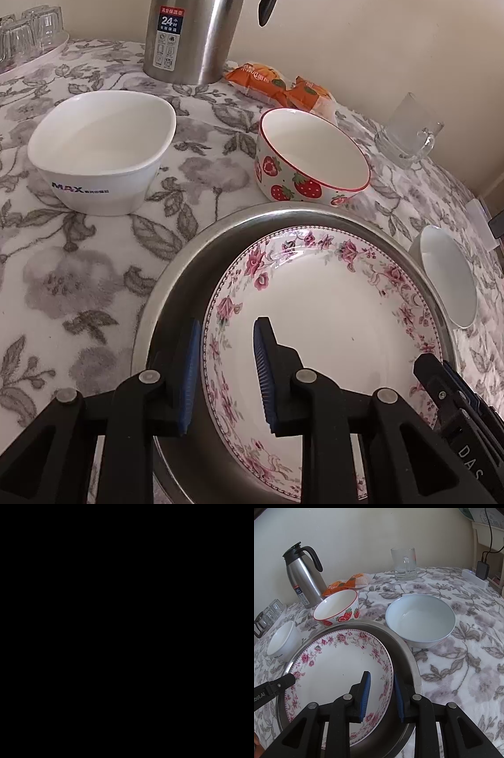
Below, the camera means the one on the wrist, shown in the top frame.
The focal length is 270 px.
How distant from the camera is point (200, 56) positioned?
0.978 ft

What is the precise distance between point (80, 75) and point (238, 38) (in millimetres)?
295

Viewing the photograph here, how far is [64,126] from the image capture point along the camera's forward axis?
0.564 ft

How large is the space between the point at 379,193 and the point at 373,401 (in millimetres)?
317

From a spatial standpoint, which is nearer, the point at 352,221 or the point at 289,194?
the point at 352,221

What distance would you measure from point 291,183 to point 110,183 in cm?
13.6

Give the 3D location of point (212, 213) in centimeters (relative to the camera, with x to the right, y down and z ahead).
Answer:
(-3.3, -3.3, 22.9)

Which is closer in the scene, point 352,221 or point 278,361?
point 278,361

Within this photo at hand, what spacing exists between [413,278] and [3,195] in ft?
1.191

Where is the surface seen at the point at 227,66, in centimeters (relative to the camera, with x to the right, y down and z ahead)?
(-3.5, -33.1, 40.2)

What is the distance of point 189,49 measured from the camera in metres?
0.284

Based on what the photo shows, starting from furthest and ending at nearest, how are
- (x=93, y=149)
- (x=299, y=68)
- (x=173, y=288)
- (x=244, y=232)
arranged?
(x=299, y=68)
(x=93, y=149)
(x=244, y=232)
(x=173, y=288)

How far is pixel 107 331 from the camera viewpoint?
15.5cm

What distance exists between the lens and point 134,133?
0.715 ft

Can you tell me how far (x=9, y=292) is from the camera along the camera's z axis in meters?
0.137

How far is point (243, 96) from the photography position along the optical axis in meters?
0.348

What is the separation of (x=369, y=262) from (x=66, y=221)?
242 mm

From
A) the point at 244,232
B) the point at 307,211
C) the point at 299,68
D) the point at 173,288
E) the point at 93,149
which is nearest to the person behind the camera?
the point at 173,288

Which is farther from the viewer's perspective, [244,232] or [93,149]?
[93,149]

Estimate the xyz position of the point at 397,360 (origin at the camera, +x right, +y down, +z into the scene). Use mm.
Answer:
(115, 82, 177)

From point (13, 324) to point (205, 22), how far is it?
38.7cm

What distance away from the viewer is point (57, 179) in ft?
0.452

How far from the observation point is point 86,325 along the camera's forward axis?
0.498 ft
